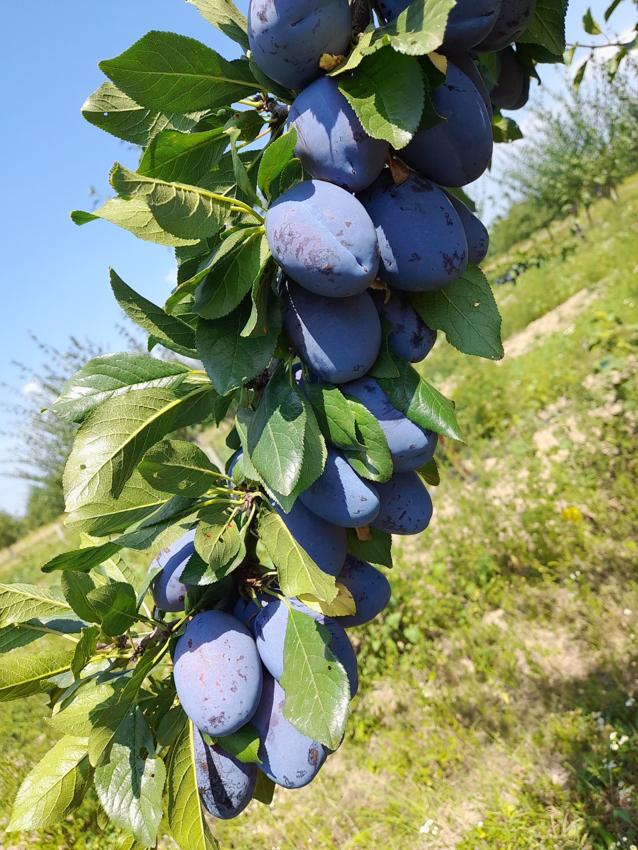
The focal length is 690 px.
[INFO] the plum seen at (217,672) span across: 3.6cm
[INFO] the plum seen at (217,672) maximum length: 5.2cm
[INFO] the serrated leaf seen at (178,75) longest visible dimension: 6.2cm
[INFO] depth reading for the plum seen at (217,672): 28.8cm
